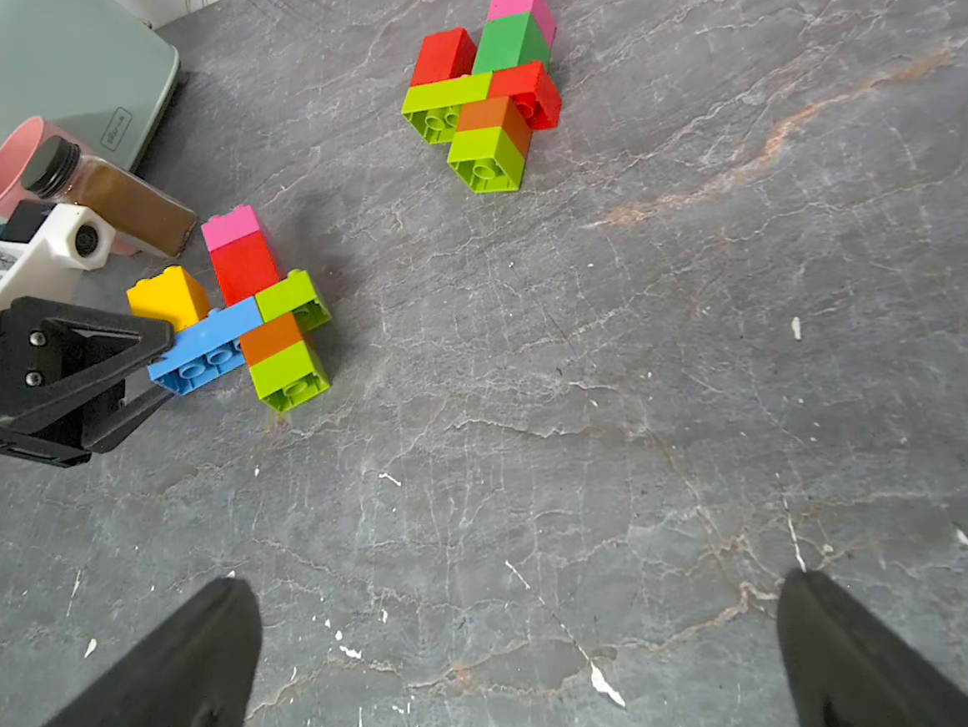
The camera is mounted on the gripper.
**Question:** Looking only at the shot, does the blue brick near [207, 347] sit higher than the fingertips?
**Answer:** Yes.

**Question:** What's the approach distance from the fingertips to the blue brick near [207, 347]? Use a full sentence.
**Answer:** Along the gripper's pointing direction, the blue brick near [207, 347] lies ahead of the fingertips by 20.3 centimetres.

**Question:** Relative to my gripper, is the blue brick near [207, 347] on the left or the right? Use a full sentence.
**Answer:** Aligning the TCP with the blue brick near [207, 347] requires a shift to the left.

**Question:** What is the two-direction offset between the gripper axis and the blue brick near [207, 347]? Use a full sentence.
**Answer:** Aligning the claw with the blue brick near [207, 347] in gripper coordinates takes 17.7 centimetres to the left and 8.4 centimetres down.

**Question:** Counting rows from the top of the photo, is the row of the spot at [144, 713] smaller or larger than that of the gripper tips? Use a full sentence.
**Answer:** The row number is larger for the spot at [144, 713].

